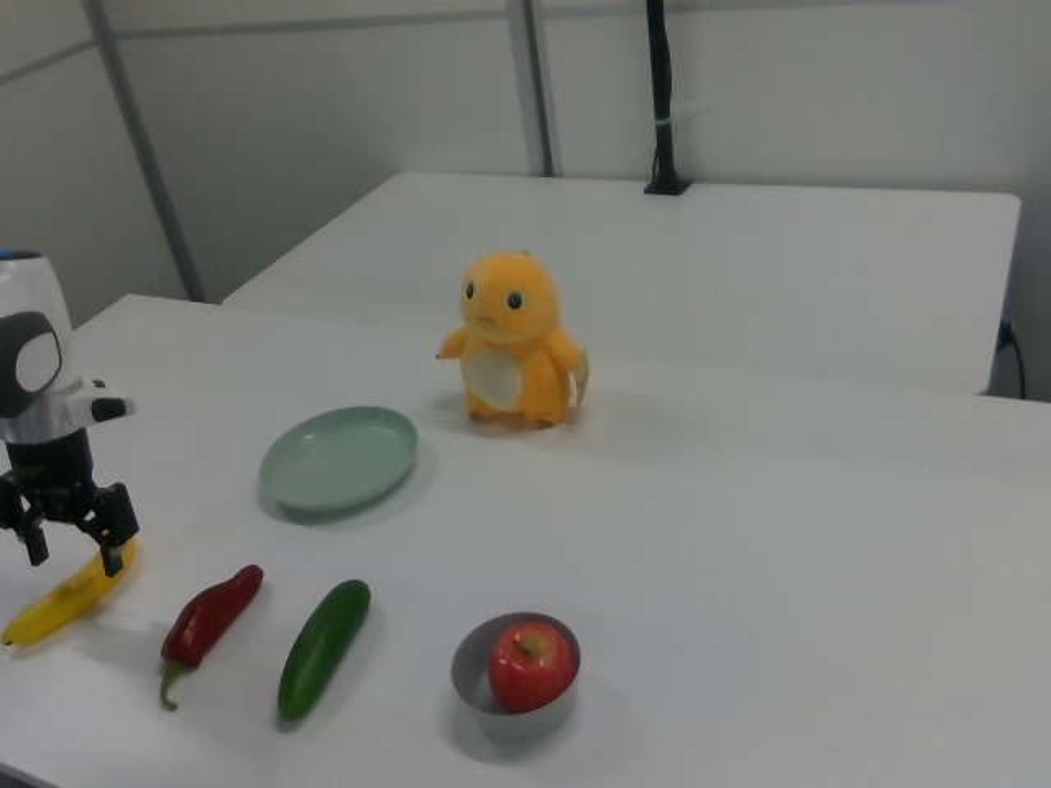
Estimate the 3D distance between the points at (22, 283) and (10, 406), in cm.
11.8
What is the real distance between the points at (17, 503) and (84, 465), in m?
0.113
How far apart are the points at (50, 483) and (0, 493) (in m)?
0.091
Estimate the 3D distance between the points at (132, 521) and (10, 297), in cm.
26.9
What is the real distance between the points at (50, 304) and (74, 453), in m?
0.157
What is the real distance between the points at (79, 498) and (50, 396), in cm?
12.1
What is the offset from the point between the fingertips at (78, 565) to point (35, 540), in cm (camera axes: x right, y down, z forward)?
-4.4, -2.7, -0.5
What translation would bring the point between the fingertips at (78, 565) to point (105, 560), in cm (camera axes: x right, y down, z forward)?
4.2, -1.0, -2.9
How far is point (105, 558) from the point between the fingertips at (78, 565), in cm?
5.4
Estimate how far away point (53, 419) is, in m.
0.964
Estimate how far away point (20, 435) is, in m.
0.959
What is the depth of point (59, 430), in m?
0.972
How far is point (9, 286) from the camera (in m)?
0.894
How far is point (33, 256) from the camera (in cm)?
92.4
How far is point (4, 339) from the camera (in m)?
0.853
